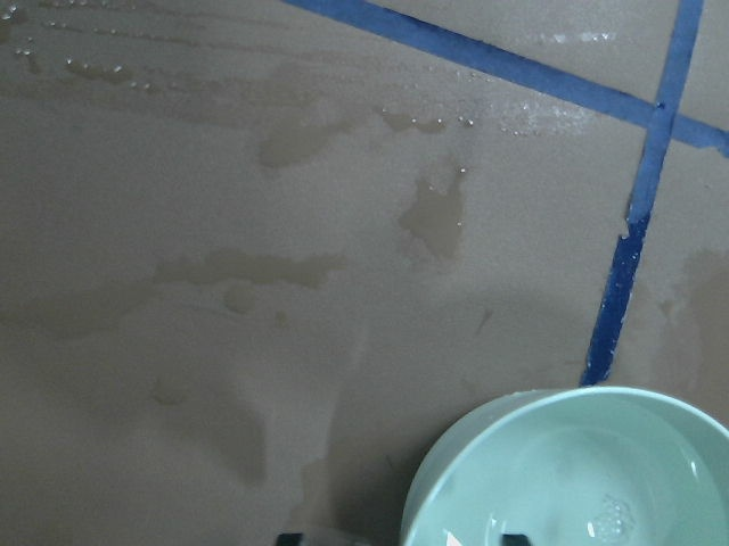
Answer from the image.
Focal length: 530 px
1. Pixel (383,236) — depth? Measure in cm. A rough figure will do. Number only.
19
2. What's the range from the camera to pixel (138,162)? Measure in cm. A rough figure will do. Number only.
18
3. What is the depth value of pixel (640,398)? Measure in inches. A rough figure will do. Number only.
6
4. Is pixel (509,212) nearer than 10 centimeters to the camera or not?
no
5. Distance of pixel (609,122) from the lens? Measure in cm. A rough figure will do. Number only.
20
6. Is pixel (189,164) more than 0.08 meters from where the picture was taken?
yes
